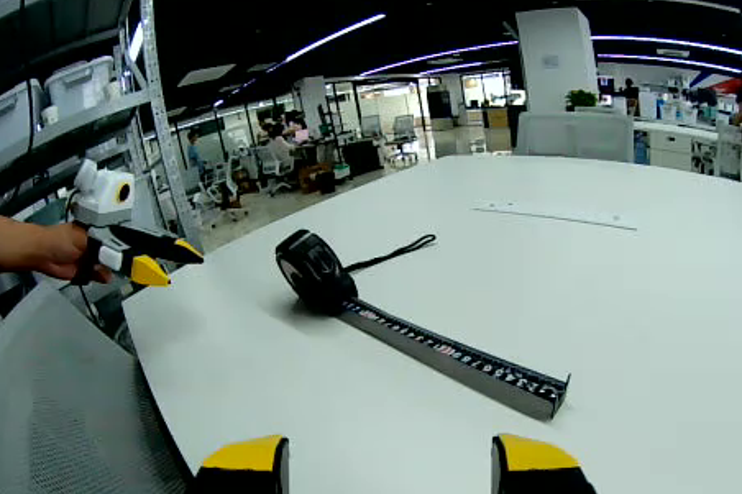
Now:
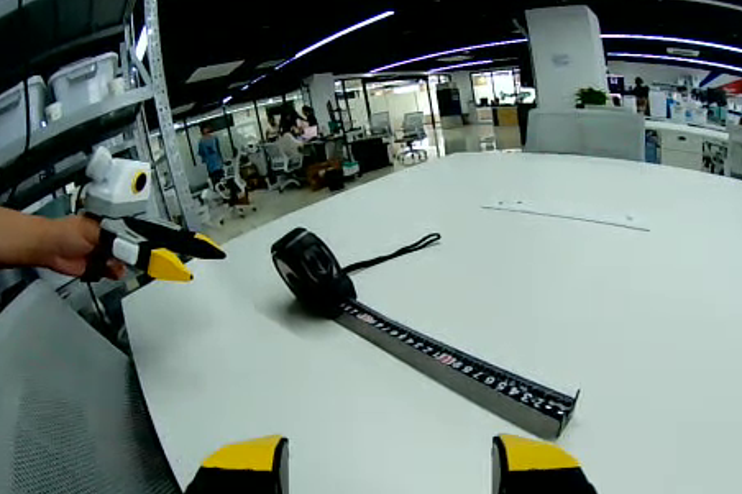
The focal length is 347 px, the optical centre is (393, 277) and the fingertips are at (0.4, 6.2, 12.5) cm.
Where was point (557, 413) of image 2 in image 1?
[550, 396]
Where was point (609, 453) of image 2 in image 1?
[601, 443]
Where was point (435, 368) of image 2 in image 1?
[436, 359]
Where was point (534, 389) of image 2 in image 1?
[528, 375]
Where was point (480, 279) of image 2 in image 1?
[474, 277]
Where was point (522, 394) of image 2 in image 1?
[518, 380]
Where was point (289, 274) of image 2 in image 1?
[293, 274]
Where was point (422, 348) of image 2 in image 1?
[423, 341]
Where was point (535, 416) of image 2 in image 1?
[529, 399]
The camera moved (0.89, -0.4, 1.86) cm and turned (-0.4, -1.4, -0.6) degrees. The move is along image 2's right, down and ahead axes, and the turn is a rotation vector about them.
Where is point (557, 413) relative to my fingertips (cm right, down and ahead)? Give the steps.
In image 1: (550, 396)
Lens distortion: too large to triangulate
Depth: about 18.3 cm
Right of the camera: about 9.9 cm
Down from the camera: about 8.2 cm
From the fingertips = (right, down, depth) - fingertips = (9.9, 8.2, 18.3) - (0.4, 6.2, 12.5) = (9.5, 2.0, 5.8) cm
Would the fingertips close on that exact spot? no
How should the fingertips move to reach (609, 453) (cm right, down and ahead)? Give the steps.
In image 1: (601, 443)
Lens distortion: too large to triangulate
Depth: about 15.8 cm
Right of the camera: about 12.9 cm
Down from the camera: about 10.5 cm
From the fingertips = (right, down, depth) - fingertips = (12.9, 10.5, 15.8) - (0.4, 6.2, 12.5) = (12.5, 4.3, 3.3) cm
Would the fingertips close on that exact spot? no
